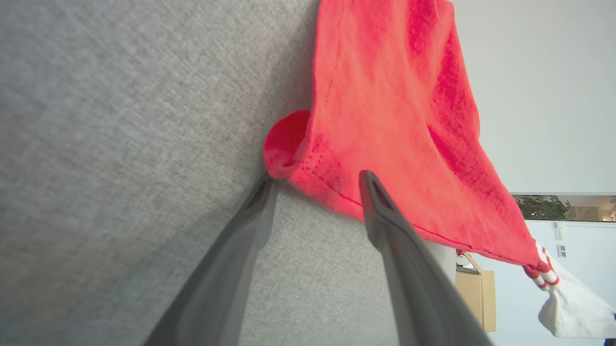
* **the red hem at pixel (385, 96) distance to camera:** 149 millimetres
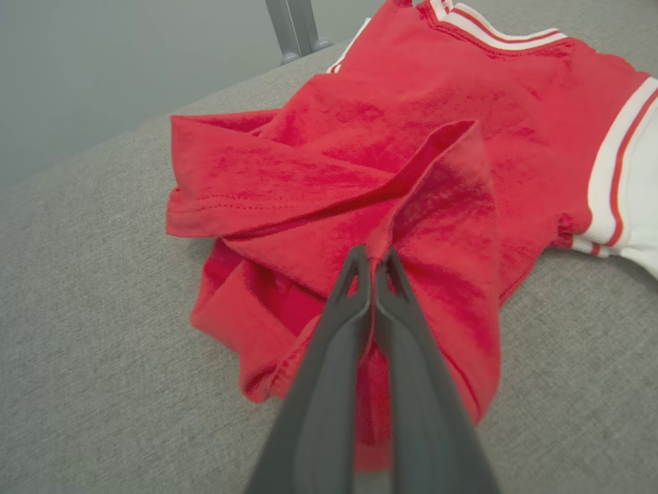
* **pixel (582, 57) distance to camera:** 207 millimetres
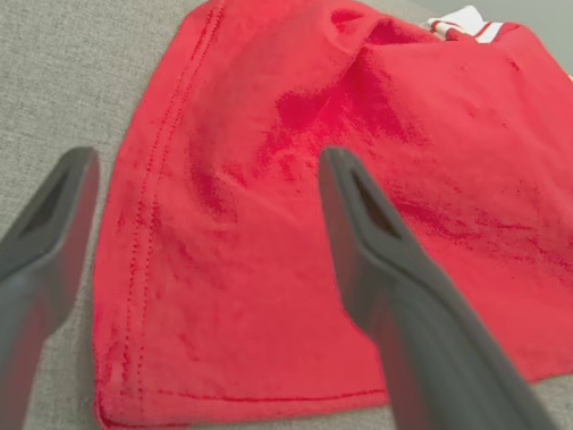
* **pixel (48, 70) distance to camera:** 200 millimetres
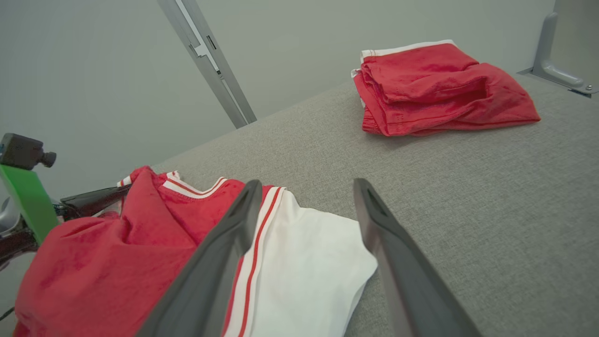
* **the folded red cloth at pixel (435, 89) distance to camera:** 223 millimetres
